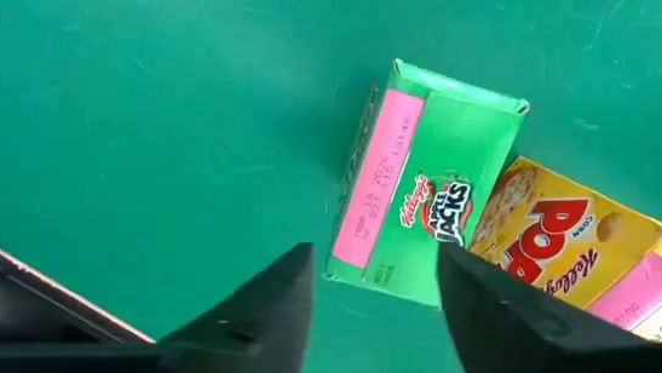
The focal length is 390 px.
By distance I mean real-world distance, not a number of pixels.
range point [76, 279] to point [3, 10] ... 17.5 centimeters
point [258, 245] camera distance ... 26.4 centimeters
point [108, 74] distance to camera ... 25.0 centimeters
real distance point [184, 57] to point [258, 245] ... 12.4 centimeters
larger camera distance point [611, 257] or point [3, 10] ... Point [3, 10]
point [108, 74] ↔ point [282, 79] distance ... 10.8 centimeters
